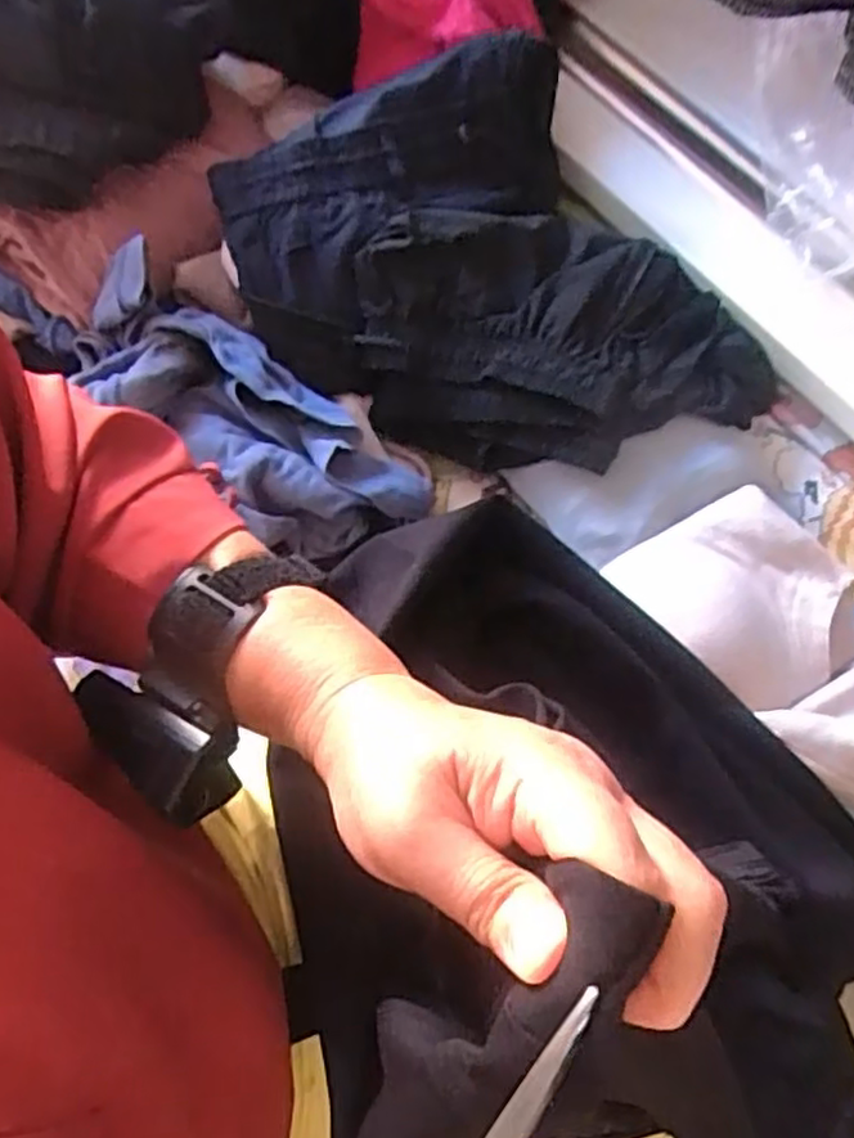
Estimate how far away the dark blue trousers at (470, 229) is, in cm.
62.3
